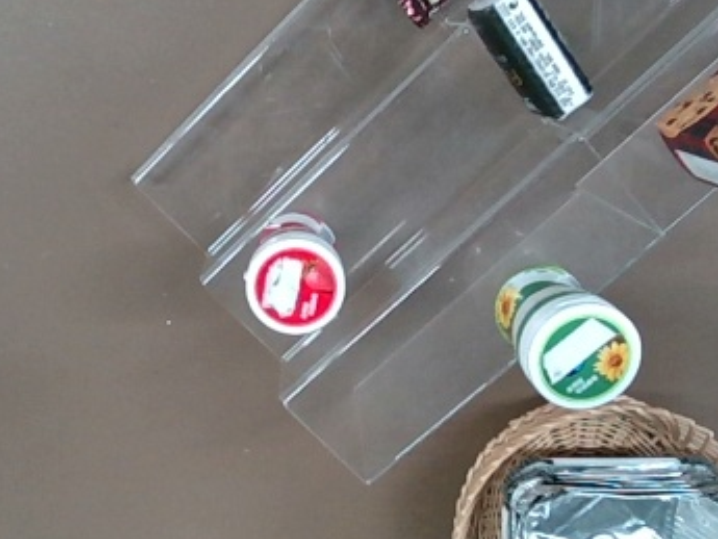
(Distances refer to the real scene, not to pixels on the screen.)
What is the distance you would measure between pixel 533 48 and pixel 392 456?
261 mm

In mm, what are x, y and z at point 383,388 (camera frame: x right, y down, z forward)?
(16, 77, 536)

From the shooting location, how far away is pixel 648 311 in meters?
0.62

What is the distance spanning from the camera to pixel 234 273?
0.58 m

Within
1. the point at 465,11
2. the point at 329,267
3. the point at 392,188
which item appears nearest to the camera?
the point at 329,267

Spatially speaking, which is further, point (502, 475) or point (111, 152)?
point (502, 475)

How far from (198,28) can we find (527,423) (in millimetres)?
363

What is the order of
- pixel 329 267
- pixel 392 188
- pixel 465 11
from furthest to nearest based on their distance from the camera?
pixel 392 188 > pixel 465 11 > pixel 329 267

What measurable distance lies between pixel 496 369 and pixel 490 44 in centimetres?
19.7

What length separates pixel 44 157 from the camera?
22.20 inches

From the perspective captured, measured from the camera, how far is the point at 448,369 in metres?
0.53

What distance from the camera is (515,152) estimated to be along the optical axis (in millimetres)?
587

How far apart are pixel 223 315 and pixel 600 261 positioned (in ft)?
0.87

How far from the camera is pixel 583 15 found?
56.3cm

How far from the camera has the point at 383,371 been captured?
54.1cm

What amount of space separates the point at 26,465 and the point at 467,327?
35.9 cm

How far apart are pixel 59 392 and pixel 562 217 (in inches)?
15.12

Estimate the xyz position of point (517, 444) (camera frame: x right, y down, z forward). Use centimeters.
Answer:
(11.3, 12.6, 60.1)

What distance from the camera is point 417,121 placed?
57.6cm

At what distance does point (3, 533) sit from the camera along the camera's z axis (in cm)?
63.9

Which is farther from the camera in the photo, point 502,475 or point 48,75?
point 502,475

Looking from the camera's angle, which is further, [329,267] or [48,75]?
[48,75]

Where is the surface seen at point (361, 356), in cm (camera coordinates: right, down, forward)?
(0.1, 6.0, 57.0)
